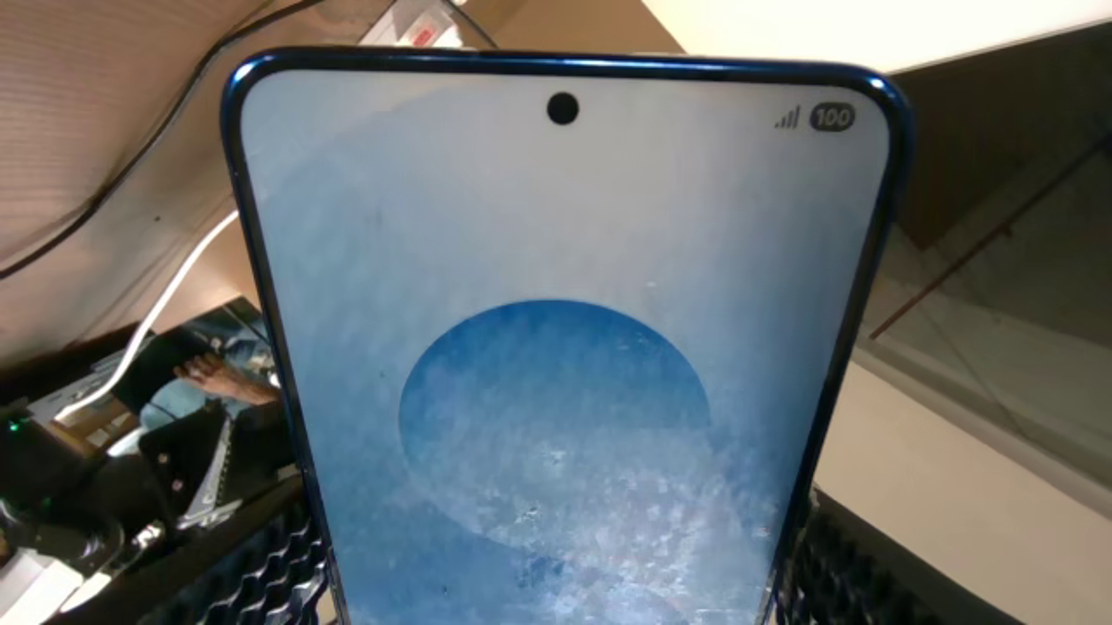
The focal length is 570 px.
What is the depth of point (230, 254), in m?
0.692
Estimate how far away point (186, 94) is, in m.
0.340
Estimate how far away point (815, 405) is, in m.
0.077
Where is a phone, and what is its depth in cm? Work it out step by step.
Pixel: (565, 235)
Edge pixels: (272, 335), (852, 338)
Span in the image = sqrt((852 - 272)^2 + (338 - 335)^2) = 580 px
True span ≈ 7.6 cm
Depth = focal length * true span / span in the image = 570 * 7.6 / 580 = 7.5 cm
